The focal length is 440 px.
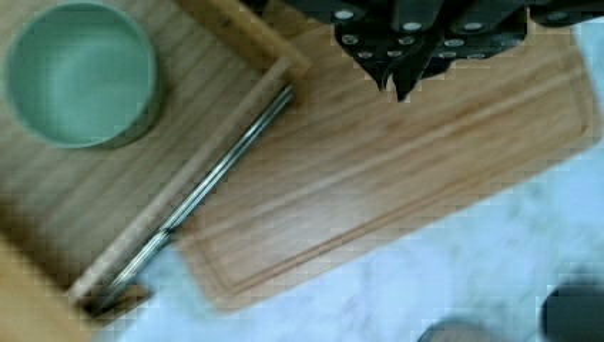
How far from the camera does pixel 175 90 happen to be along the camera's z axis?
1.266ft

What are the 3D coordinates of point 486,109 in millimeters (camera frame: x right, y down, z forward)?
(166, -54, 413)

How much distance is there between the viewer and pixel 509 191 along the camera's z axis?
404 millimetres

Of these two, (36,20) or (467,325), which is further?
(467,325)

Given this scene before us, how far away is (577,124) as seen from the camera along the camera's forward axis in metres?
0.417

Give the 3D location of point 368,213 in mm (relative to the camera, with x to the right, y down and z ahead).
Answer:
(53, 42, 393)

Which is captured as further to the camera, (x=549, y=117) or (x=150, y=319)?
(x=549, y=117)

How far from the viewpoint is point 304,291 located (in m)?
0.380

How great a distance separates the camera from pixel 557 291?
0.396 m

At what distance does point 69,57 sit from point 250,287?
0.248 meters

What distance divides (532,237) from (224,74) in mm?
313

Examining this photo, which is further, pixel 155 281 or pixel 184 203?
pixel 155 281

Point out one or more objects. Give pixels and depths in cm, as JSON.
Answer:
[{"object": "green bowl", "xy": [77, 76], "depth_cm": 37.6}]

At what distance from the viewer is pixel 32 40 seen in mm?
344

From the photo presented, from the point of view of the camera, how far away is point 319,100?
404mm

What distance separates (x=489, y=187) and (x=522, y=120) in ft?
0.237

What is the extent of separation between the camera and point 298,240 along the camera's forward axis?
38.6 centimetres

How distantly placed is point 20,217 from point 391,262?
1.042 ft
